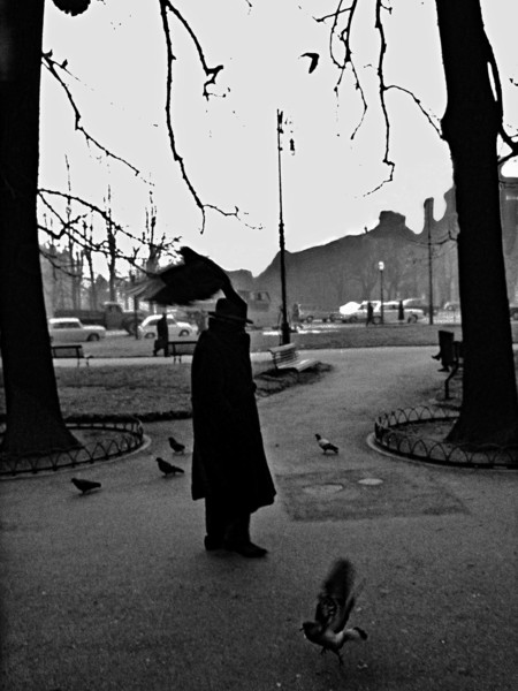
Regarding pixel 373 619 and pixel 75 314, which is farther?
pixel 75 314

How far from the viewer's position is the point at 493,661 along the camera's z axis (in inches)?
124

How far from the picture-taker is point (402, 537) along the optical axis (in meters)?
4.94

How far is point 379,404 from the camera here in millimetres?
11453

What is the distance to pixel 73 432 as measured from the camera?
394 inches

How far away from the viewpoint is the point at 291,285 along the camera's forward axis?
74.9m

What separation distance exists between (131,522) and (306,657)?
2.68 metres

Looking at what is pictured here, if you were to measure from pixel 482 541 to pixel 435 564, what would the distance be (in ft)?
2.08

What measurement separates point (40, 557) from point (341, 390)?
366 inches

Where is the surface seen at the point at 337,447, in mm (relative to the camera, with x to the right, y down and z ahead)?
(1003, 1296, 8258)

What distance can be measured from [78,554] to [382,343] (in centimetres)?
2290

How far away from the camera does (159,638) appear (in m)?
3.45

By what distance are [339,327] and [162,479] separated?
125 ft

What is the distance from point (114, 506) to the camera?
19.8 feet

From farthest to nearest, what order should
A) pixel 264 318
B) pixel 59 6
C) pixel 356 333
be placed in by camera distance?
pixel 264 318 > pixel 356 333 > pixel 59 6

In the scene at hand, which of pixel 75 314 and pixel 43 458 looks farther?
pixel 75 314

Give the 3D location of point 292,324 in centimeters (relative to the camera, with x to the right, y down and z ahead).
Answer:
(257, -161, 4906)

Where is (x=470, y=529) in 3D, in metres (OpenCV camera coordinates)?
(1.66, 1.45, 5.11)

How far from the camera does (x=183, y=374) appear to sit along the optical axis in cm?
1678

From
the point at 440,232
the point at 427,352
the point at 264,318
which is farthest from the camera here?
the point at 440,232

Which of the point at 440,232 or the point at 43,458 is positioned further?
the point at 440,232

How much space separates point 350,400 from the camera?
12.1m

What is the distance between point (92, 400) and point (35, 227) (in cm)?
509
